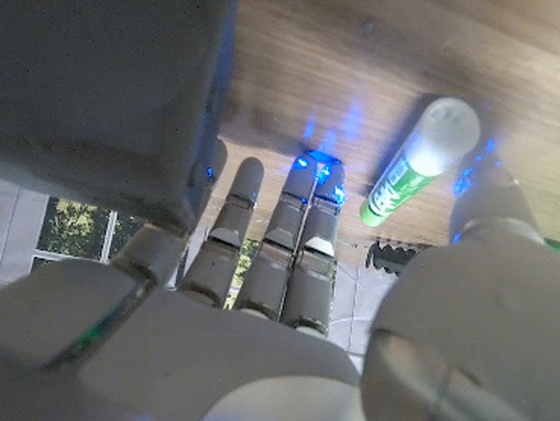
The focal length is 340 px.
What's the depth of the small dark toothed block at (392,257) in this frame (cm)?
33.5
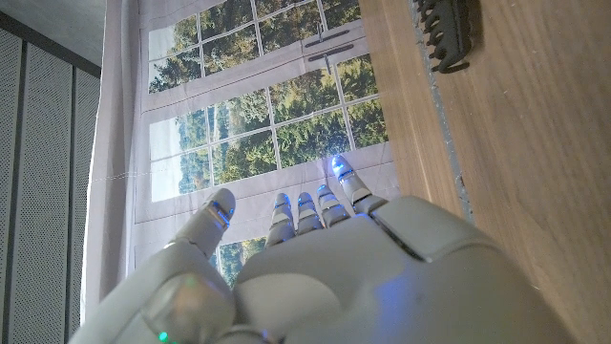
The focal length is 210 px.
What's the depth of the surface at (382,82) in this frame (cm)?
48.3
